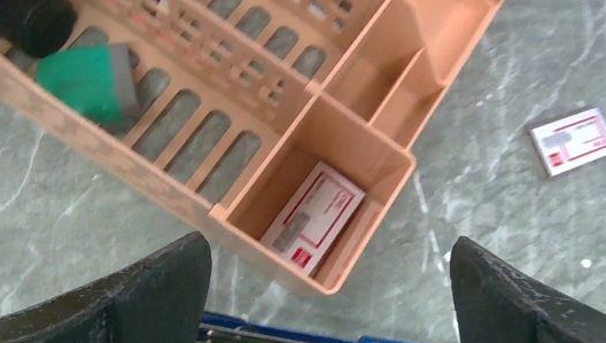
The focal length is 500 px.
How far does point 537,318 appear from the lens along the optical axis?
8.0cm

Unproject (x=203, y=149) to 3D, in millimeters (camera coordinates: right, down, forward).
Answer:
(-63, -14, 328)

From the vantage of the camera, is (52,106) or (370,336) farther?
(370,336)

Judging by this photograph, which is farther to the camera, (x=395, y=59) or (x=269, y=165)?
(x=395, y=59)

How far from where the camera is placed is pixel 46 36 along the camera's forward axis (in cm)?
30.4

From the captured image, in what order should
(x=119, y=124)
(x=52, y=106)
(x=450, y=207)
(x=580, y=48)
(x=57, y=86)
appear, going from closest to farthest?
(x=52, y=106)
(x=57, y=86)
(x=119, y=124)
(x=450, y=207)
(x=580, y=48)

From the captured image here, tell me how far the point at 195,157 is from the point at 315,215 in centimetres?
8.5

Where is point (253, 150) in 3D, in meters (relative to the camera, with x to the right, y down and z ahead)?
(-0.032, -0.013, 0.333)

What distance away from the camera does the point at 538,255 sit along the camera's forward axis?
0.347 meters

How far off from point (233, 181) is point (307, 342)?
0.364 feet

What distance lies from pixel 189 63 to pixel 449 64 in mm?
171

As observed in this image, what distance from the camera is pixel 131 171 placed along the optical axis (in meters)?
0.267

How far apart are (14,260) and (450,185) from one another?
279mm

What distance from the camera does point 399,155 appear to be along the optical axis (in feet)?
0.842

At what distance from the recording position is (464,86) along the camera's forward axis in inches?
14.72

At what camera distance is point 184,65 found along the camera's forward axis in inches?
12.99

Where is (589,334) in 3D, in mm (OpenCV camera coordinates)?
(44, 25, 72)

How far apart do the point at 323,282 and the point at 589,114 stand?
0.838 ft

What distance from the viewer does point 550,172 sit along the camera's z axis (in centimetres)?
35.6

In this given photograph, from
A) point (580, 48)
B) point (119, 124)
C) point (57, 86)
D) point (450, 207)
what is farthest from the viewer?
point (580, 48)

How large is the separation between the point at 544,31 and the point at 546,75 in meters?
0.041

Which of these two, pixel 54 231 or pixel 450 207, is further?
pixel 450 207

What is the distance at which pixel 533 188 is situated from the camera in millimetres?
360
